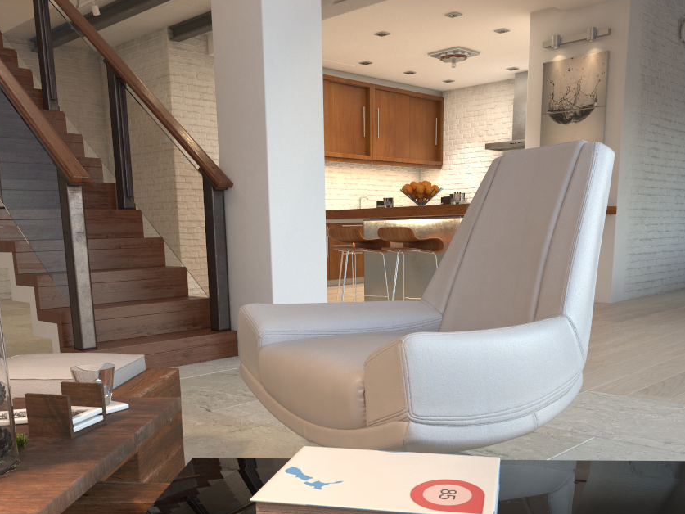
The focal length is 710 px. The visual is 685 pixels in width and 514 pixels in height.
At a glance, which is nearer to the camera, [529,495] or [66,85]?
[529,495]

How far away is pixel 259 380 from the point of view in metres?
2.22

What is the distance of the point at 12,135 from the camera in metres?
4.16

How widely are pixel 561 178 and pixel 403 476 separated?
4.61ft

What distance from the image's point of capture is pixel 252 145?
4.20 meters

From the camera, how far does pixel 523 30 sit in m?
8.31

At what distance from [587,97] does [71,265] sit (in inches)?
210

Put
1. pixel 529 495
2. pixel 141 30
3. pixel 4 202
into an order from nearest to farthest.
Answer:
pixel 529 495, pixel 4 202, pixel 141 30

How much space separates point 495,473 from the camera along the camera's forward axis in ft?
3.34

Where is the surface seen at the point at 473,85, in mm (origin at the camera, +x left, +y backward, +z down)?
(-1948, -11315, -2496)

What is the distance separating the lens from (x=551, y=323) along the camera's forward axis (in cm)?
184

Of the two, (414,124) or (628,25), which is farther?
(414,124)

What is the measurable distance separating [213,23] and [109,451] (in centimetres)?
360

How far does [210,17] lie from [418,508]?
7.99 meters

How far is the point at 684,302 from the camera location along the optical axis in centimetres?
700

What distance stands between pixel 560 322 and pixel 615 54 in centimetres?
586

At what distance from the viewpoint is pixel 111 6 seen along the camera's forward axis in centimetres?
779

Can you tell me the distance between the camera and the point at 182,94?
28.8 ft

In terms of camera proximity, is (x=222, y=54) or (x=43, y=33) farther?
(x=43, y=33)

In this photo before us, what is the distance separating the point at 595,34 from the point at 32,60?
4931 millimetres

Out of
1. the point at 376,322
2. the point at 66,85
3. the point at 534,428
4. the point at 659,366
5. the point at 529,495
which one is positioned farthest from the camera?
the point at 66,85

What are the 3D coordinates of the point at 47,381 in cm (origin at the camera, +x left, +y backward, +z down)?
(75, -179, 32)

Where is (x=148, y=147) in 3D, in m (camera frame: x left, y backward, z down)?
(1.27, -4.84, -0.70)
